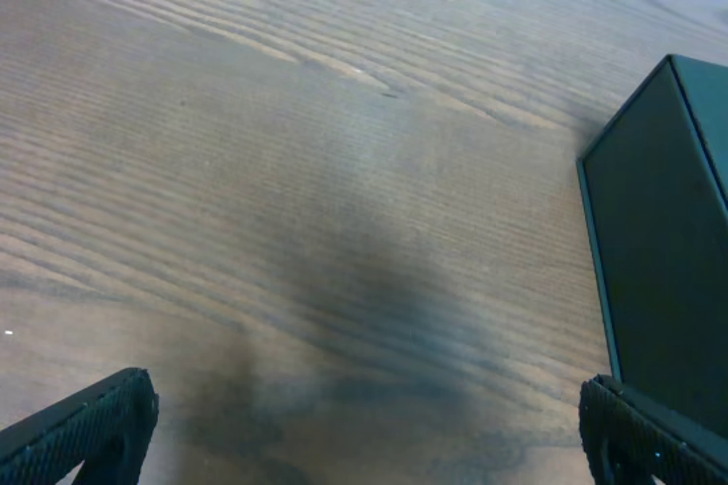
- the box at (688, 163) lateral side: Right.
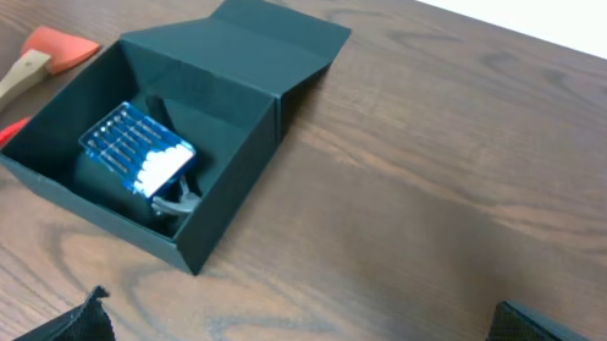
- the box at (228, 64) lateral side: Left.
